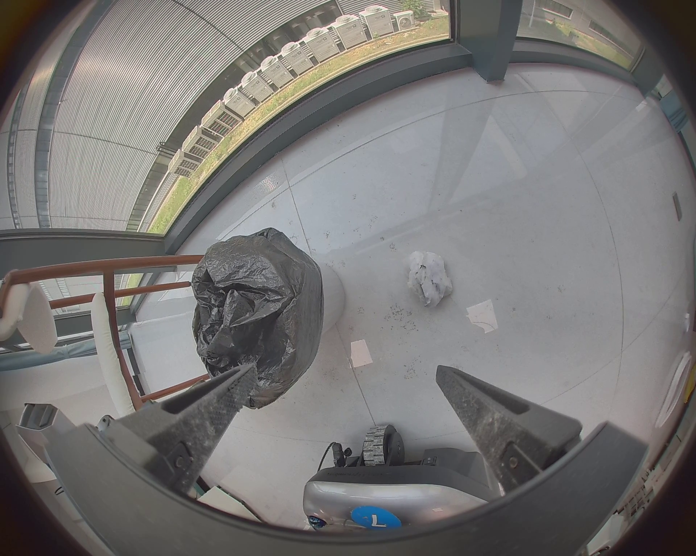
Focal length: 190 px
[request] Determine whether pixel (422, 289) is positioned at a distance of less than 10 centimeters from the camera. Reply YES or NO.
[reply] NO
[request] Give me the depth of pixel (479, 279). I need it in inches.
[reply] around 13.8 inches
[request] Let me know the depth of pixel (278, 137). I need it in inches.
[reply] around 17.4 inches
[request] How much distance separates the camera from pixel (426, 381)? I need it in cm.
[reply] around 40.0 centimeters
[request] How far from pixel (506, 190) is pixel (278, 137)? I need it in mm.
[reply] around 600 millimeters
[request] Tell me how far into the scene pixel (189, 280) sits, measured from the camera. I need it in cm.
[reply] around 72.0 centimeters
